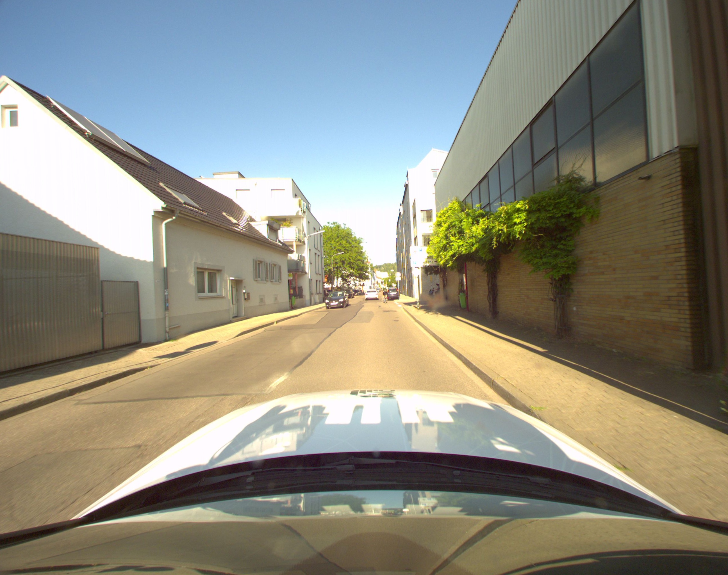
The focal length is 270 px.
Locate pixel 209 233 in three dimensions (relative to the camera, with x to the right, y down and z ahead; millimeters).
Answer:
(-7165, -2327, 12203)

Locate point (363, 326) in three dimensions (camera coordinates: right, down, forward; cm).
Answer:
(-27, 170, 1166)

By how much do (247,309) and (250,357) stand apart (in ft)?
30.1

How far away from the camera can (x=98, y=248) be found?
30.0 ft

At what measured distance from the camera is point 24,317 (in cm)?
612

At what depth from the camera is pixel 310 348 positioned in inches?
299

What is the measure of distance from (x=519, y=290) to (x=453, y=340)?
294cm

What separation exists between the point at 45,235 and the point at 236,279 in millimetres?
6620

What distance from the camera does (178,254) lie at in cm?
1044

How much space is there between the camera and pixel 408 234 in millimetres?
36373

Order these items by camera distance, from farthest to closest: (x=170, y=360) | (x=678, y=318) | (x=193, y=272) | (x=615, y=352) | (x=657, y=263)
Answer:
(x=193, y=272) > (x=170, y=360) > (x=615, y=352) > (x=657, y=263) > (x=678, y=318)

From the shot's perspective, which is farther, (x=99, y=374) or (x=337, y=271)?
(x=337, y=271)

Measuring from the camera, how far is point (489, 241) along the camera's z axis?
758 centimetres

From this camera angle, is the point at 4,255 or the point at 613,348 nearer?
the point at 613,348

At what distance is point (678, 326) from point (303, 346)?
24.7 feet

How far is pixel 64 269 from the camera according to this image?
22.9ft

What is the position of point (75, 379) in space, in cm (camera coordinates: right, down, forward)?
(-641, 201, 595)

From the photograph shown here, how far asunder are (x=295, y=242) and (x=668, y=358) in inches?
971

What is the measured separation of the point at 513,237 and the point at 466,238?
2349 millimetres

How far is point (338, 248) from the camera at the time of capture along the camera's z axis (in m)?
55.9

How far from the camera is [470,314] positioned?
39.1 ft

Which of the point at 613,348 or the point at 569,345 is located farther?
the point at 569,345

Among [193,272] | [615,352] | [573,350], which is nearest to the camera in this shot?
[615,352]
